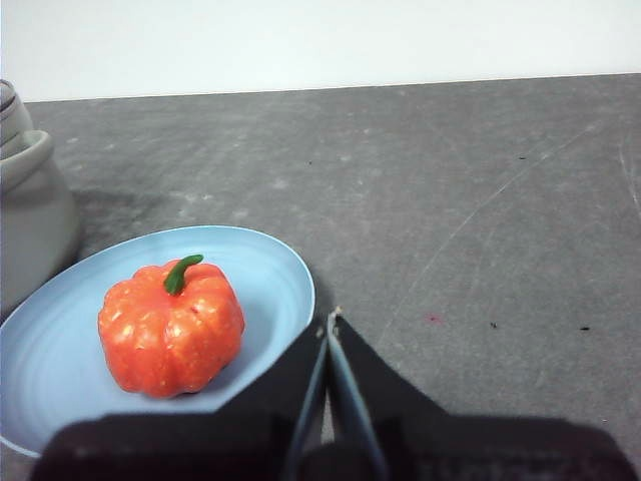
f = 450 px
Q: When you look at this picture and think about how far things are from the camera, which would you say is nearer, the point at 211,203 or the point at 454,56?
A) the point at 454,56
B) the point at 211,203
A: B
Q: Find the depth of the point at 606,273.
A) 15 centimeters
B) 31 centimeters
A: B
Q: When you look at this picture and think about how far things are from the camera, which would you say is nearer, the point at 71,59 or the point at 174,381?
A) the point at 174,381
B) the point at 71,59
A: A
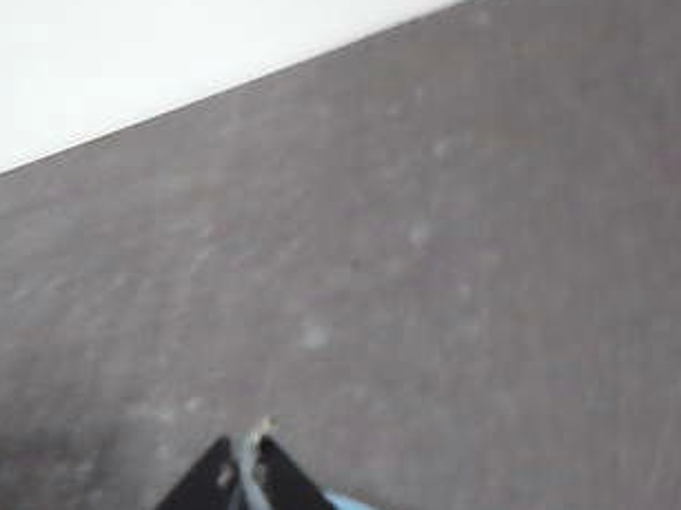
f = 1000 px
Q: When you look at this picture and think about how far things are from the camera, which would you say is nearer, the point at 336,43 or the point at 331,284?
A) the point at 336,43
B) the point at 331,284
A: B
Q: Find the depth of the point at 644,278.
A) 71 centimeters
B) 103 centimeters
C) 33 centimeters
D) 48 centimeters
A: D
Q: When you look at this picture and think about how far things are from the camera, which would you say is nearer, the point at 316,16 or the point at 442,134?
A) the point at 316,16
B) the point at 442,134
A: B
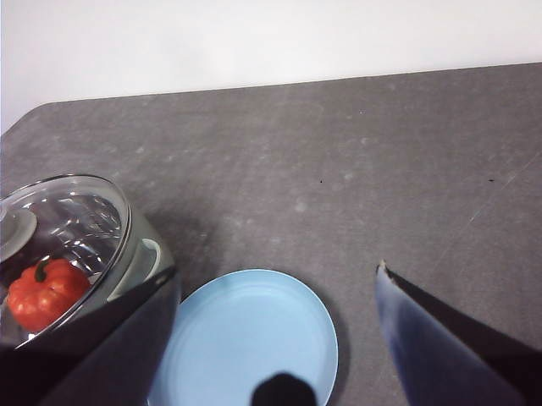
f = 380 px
Q: When you look at this picture and think about how far things are from the camera, which would you say is nearer, the point at 498,277 or the point at 421,367?
A) the point at 498,277
B) the point at 421,367
A: B
Q: Find the depth of the point at 246,218.
A) 55 centimeters
B) 81 centimeters
A: A
Q: When you look at this picture and think about how far things are from the camera, which would you say is nearer, the point at 400,127 or the point at 141,27?
A) the point at 400,127
B) the point at 141,27
A: A
